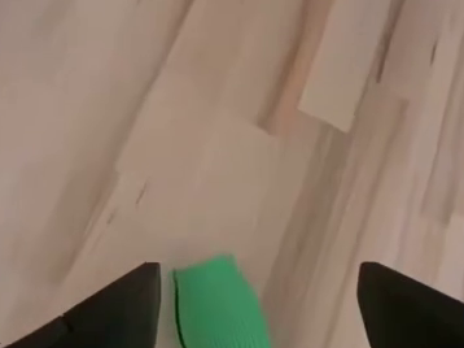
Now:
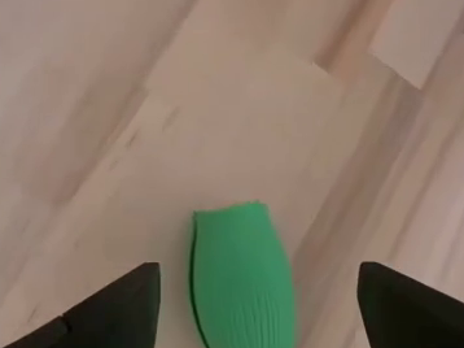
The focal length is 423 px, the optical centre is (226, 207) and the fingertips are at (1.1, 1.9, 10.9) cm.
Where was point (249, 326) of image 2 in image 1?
out of view
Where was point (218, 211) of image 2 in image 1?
[193, 267]
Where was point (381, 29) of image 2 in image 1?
[307, 88]
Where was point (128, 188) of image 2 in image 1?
[114, 258]
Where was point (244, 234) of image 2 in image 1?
[217, 283]
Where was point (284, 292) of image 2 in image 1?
[257, 328]
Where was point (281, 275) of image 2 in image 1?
[254, 313]
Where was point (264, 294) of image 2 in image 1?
[241, 332]
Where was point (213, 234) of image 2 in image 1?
[191, 287]
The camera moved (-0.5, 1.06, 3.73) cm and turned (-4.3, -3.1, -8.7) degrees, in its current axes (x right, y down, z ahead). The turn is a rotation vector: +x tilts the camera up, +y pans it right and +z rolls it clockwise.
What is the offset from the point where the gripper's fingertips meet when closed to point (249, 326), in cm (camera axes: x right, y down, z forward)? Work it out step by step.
Match in image 1: out of view, so can't triangulate
Estimated depth ≈ 17.0 cm
Right of the camera = (x - centre x) * depth / focal length = (249 - 226) * 17.0 / 423 = 0.9 cm
Down from the camera = (y - centre y) * depth / focal length = (326 - 207) * 17.0 / 423 = 4.8 cm
From the fingertips = (right, down, depth) - fingertips = (0.9, 4.8, 17.0) - (1.1, 1.9, 10.9) = (-0.2, 2.9, 6.1) cm
Between the fingers? no
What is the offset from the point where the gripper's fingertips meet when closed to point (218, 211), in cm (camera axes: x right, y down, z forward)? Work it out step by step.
Match in image 1: (193, 267)
Lens distortion: small
With the camera's turn undone = (193, 267) rotated by (4.3, 3.1, 8.7) degrees = (210, 231)
Shift in y = 231 - 211 = 20 px
Pixels from centre = 231 - 207 = 24 px
Depth = (focal length * move down - pixels from centre * move ahead) / shift = (423 * 1.06 - 24 * 3.73) / 20 = (448.38 - 89.52) / 20 = 358.86 / 20 = 17.9 cm
Right of the camera = (x - centre x) * depth / focal length = (218 - 226) * 17.9 / 423 = -0.3 cm
Down from the camera = (y - centre y) * depth / focal length = (211 - 207) * 17.9 / 423 = 0.2 cm
From the fingertips = (right, down, depth) - fingertips = (-0.3, 0.2, 17.9) - (1.1, 1.9, 10.9) = (-1.4, -1.7, 7.0) cm
Between the fingers? no
